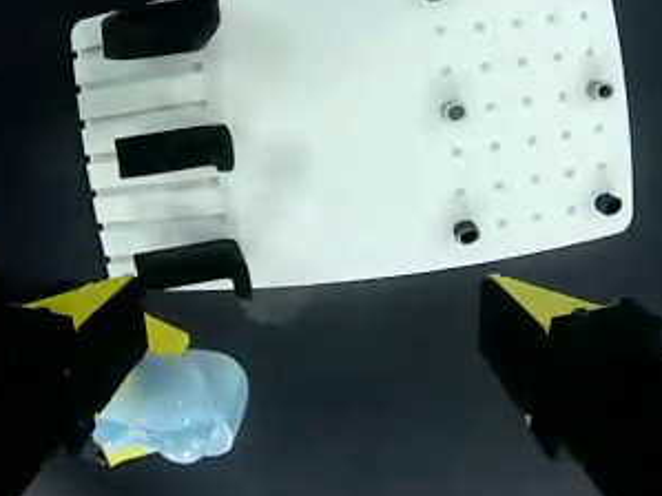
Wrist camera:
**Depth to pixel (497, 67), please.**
About 20.3 centimetres.

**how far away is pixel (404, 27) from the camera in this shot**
Somewhere near 20.1 centimetres.

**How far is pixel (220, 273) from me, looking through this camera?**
22.5 centimetres or so.

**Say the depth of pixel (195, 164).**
21.3 centimetres or so.

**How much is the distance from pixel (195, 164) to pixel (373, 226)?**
They're about 9.1 centimetres apart.

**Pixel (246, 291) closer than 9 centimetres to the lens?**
No.

